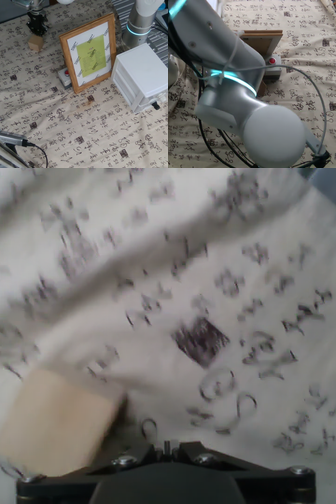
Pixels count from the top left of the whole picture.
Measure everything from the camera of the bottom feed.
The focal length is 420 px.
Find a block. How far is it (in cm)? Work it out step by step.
Pixel: (54, 425)
Edges: (15, 399), (100, 446)
Apparent size = sqrt((100 - 15)**2 + (446 - 399)**2) = 97 px
Physical size ~ 5.9 cm
Depth = focal length * physical size / apparent size = 420 * 5.9 / 97 = 25.5 cm
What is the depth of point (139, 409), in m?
0.314
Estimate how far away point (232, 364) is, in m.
0.318
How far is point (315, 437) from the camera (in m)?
0.319
